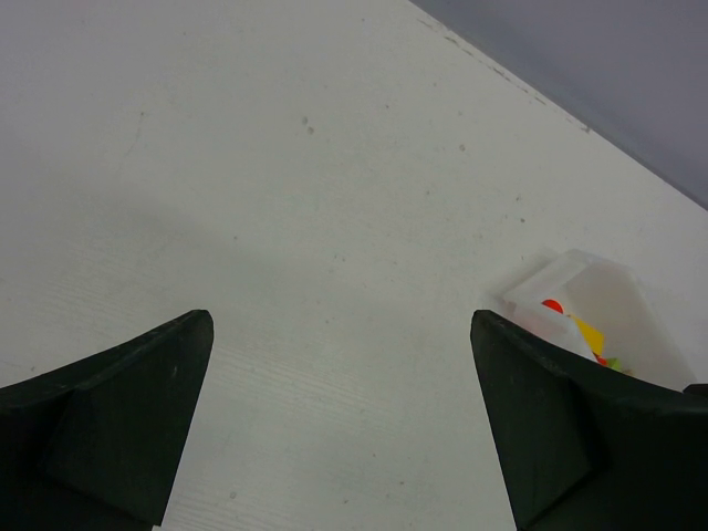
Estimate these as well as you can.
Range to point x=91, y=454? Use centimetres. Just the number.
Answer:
8.3
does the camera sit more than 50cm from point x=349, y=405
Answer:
No
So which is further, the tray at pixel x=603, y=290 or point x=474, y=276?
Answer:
tray at pixel x=603, y=290
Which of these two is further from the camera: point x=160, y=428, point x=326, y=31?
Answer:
point x=326, y=31
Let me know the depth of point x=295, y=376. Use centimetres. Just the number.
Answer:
33.7
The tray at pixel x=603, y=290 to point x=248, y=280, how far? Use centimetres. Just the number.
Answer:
42.5
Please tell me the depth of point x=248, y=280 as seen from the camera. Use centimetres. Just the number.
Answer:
34.2
